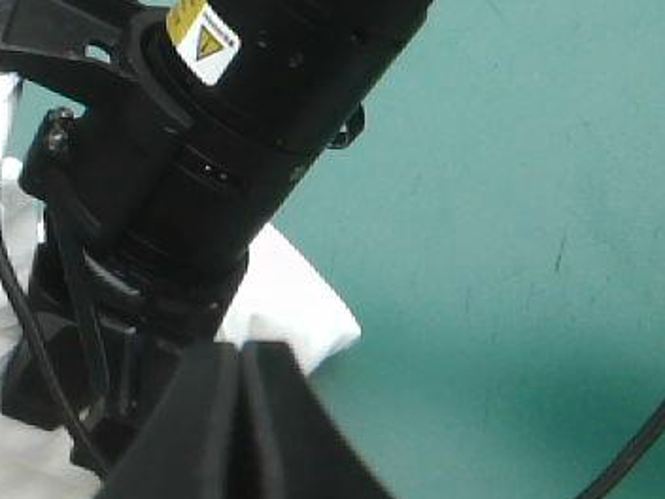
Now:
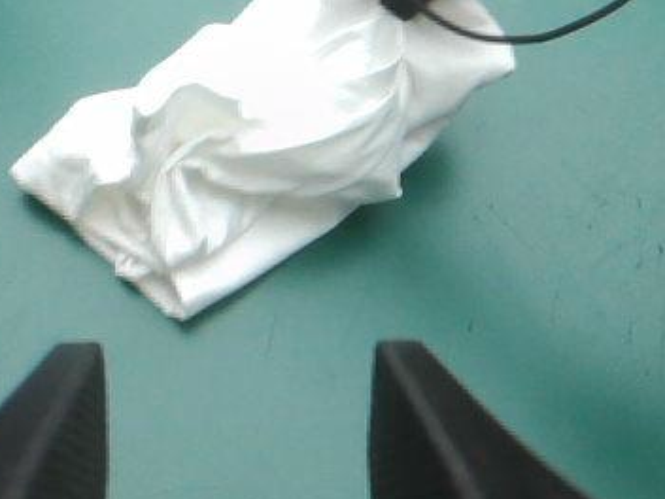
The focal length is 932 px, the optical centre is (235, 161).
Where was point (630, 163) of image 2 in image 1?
out of view
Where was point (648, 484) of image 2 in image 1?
out of view
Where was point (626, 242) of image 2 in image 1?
out of view
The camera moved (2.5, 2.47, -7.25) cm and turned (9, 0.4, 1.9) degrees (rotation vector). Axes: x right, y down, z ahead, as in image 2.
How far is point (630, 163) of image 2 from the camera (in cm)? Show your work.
Same point in image 1: out of view, so can't triangulate
Estimated depth ≈ 57.7 cm
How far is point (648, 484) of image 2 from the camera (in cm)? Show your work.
Same point in image 1: out of view, so can't triangulate
Estimated depth ≈ 47.2 cm
